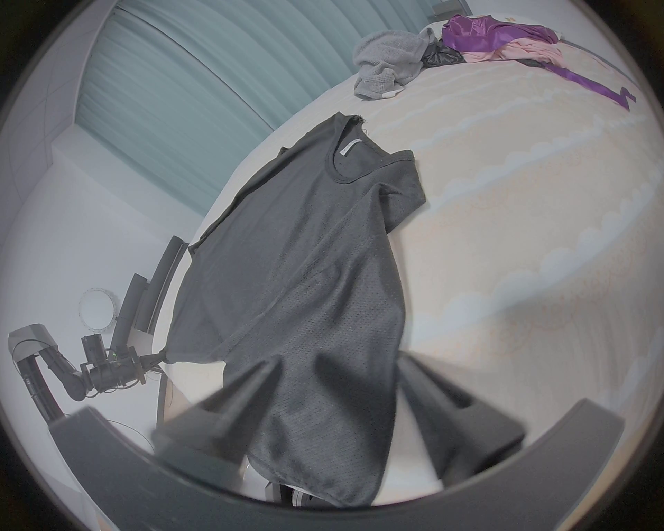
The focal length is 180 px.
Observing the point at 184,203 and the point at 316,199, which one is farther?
the point at 184,203

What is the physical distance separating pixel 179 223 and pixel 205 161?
3.058ft

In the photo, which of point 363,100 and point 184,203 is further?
point 184,203

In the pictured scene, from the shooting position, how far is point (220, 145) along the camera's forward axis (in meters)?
1.339

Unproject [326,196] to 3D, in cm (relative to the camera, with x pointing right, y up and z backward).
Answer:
(-0.6, 7.9, -20.0)

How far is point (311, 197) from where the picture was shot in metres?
0.207

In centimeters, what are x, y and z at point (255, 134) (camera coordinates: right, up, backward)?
(-66.7, 113.5, -128.7)

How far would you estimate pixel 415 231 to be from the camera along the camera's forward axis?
0.110 m

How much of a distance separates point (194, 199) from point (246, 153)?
110.1cm

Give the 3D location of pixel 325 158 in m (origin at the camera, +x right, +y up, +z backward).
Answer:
(-0.009, 0.147, -0.225)

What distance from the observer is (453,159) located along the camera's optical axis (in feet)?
0.377

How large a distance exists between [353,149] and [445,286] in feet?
0.626

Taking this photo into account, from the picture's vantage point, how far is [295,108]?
43.94 inches

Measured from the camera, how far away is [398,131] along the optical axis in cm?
17.3

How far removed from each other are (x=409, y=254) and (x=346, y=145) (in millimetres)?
182

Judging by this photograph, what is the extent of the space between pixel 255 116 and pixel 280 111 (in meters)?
0.225

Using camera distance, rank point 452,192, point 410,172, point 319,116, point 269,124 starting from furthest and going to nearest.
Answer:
point 269,124 → point 319,116 → point 410,172 → point 452,192

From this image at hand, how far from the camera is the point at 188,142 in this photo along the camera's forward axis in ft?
4.120

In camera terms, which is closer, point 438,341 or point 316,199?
point 438,341

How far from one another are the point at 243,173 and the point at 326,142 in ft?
2.130

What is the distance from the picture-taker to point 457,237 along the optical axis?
0.301 ft

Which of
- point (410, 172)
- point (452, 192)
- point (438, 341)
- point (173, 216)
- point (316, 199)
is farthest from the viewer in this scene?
point (173, 216)

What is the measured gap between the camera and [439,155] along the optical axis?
0.125m
